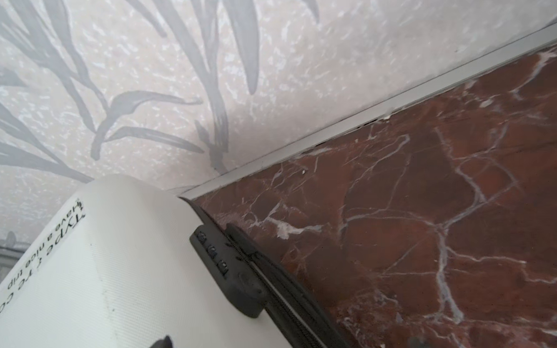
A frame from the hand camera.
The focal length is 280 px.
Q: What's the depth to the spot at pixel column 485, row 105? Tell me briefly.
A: About 30.3 cm.
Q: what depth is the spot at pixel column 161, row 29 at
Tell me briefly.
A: Somewhere near 31.1 cm.
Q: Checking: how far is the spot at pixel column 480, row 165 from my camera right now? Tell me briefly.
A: Maybe 28.0 cm.
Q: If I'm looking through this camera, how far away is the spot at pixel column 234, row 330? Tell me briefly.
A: Looks like 17.7 cm.
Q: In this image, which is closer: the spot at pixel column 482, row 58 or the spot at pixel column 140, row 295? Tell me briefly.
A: Pretty sure it's the spot at pixel column 140, row 295.
